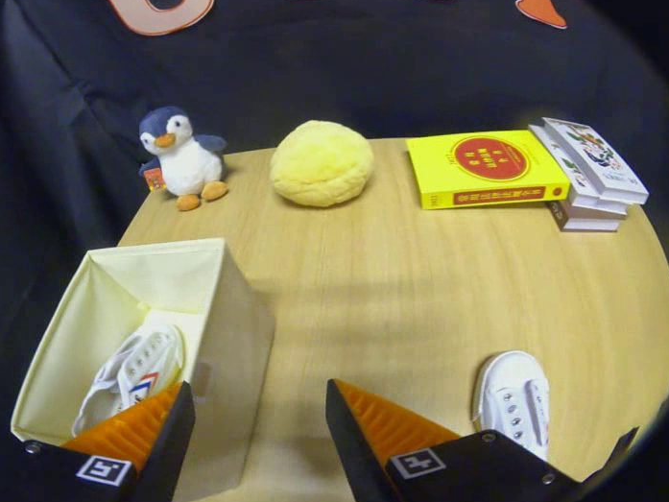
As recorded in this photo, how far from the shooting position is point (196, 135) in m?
0.515

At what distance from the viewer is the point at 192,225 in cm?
53.5

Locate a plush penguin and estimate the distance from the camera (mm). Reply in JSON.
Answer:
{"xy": [181, 156], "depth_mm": 500}

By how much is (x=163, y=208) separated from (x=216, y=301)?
0.464m

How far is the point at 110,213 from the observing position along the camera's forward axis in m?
0.801

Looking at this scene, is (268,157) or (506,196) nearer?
(506,196)

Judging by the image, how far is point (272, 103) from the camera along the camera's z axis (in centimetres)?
64.0

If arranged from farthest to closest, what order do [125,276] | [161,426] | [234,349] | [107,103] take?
[107,103] > [125,276] > [234,349] > [161,426]

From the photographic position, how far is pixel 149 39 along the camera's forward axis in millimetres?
483

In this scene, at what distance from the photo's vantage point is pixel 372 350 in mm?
354

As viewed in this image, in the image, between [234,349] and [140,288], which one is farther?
[140,288]

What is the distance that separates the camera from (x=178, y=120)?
0.455 metres

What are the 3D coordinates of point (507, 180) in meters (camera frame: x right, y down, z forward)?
(0.279, -0.123, 0.431)

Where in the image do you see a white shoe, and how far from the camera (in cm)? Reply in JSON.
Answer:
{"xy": [129, 372], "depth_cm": 26.7}

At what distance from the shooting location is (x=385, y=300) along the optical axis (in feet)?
1.301

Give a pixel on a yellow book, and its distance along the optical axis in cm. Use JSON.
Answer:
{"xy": [484, 169], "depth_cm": 45.9}

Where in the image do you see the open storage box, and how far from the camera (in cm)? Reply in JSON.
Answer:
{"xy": [215, 352], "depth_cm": 22.2}

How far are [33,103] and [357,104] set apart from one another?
0.841 meters

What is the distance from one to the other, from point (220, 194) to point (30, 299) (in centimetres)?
63.5

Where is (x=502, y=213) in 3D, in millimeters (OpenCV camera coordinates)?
(283, -70, 466)

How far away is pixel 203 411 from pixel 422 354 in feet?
0.818

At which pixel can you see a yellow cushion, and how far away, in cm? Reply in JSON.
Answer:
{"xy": [322, 162], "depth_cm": 44.2}
